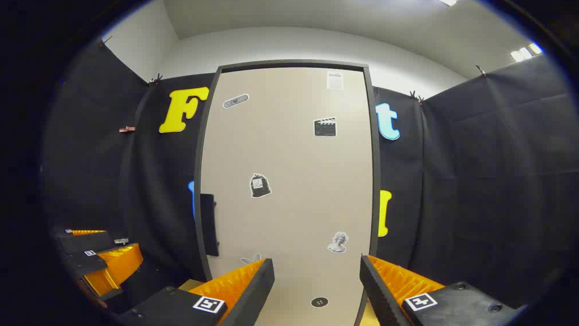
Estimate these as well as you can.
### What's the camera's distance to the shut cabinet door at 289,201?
~33.8 cm

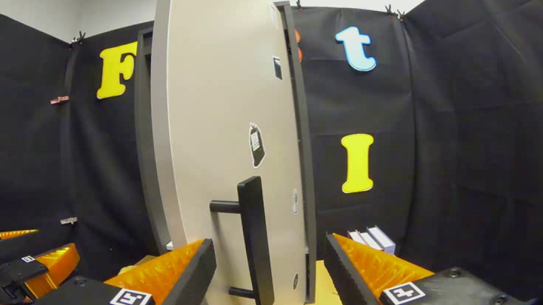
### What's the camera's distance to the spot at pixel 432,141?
~86.9 cm

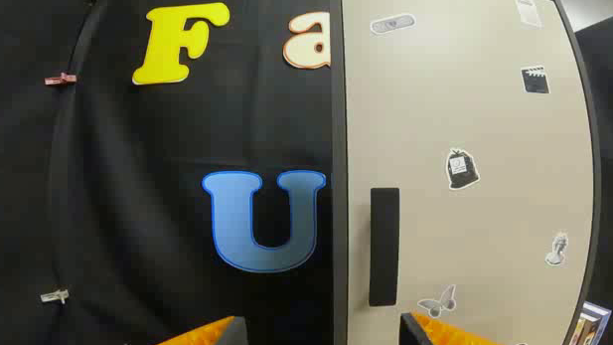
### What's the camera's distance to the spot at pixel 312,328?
~78.5 cm

